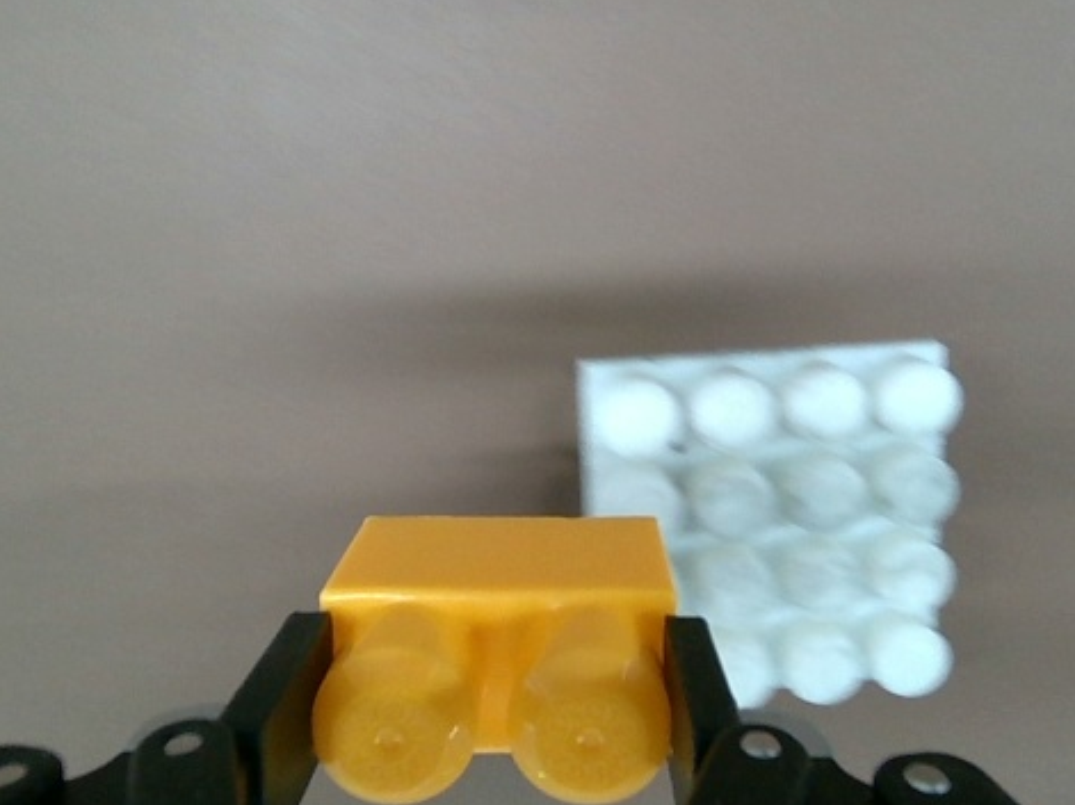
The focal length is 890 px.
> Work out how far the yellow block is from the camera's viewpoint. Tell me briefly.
Estimated at 0.153 metres.
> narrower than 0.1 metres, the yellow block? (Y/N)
Y
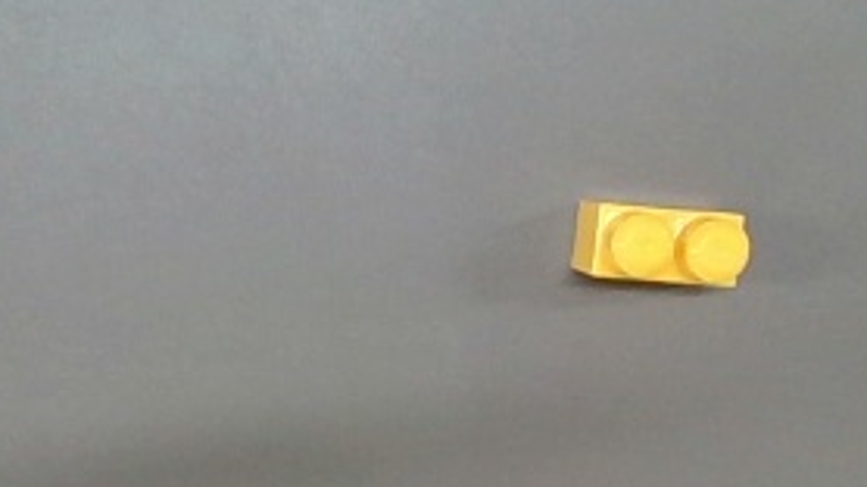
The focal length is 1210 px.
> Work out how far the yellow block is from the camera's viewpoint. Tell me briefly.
Estimated at 0.498 metres.
